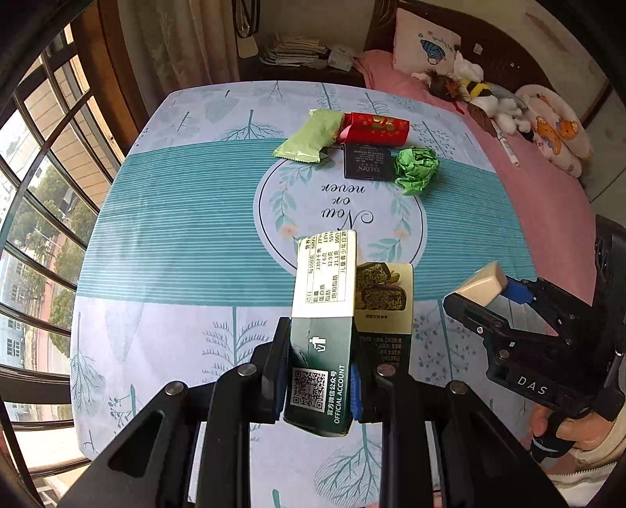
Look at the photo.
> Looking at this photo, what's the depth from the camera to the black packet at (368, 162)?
10.4 inches.
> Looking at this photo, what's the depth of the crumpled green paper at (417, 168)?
9.8 inches.
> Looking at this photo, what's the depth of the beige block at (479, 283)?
5.6 inches.
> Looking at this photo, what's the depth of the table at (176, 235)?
8.8 inches.
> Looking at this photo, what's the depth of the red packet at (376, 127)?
10.7 inches.
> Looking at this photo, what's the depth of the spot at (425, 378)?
7.6 inches.
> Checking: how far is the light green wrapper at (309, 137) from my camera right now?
10.8 inches.
